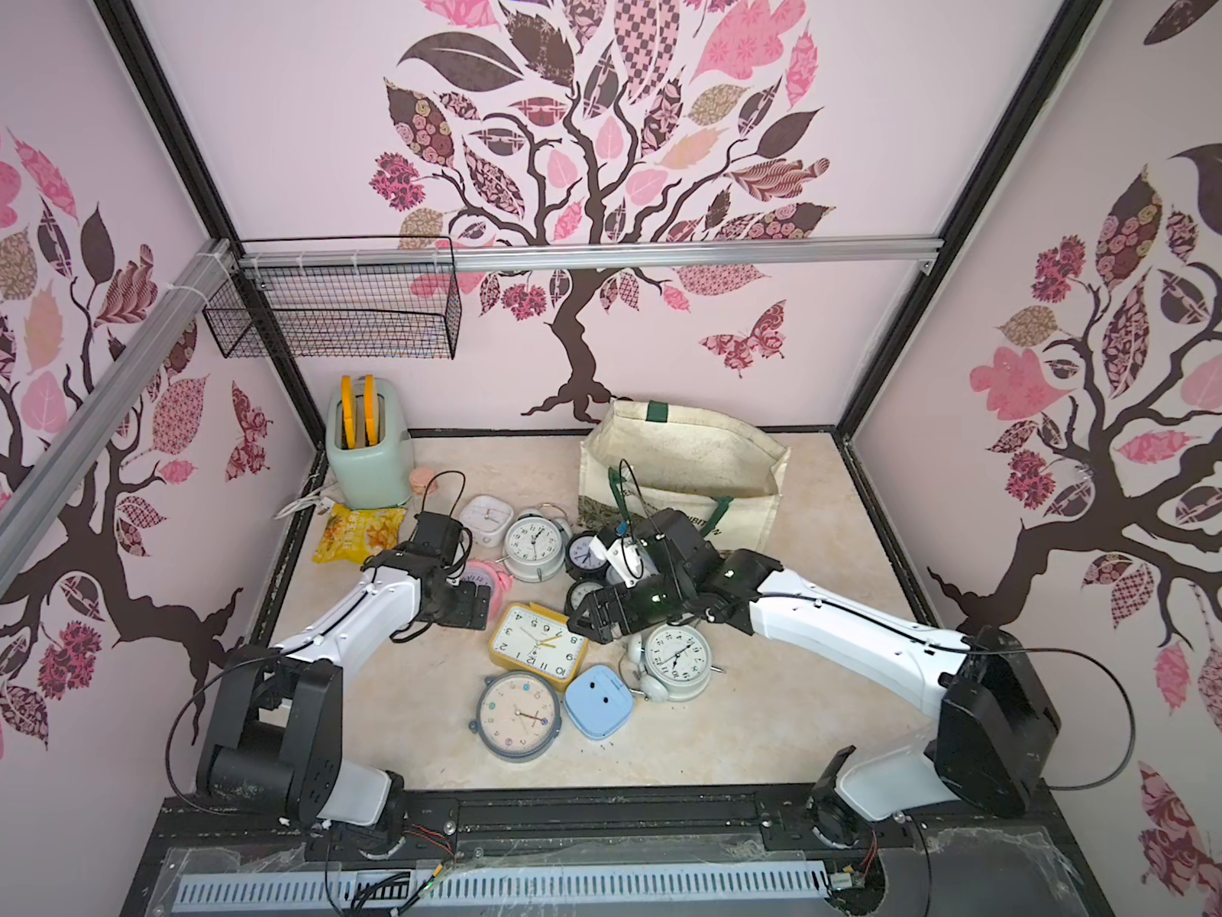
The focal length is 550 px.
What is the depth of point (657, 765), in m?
0.807
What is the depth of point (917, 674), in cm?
45.6
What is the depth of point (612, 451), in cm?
105.6
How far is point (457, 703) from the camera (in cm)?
86.1
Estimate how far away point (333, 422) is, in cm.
103.2
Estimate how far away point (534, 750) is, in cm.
78.9
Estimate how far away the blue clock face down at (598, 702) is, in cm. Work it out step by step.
Physical size: about 9.7 cm
Edge pixels: (575, 725), (621, 678)
Size in the image = sqrt((621 - 575)^2 + (725 - 678)^2) = 66 px
Depth = focal length * physical size / size in the image = 550 * 9.7 / 66 = 80.8 cm
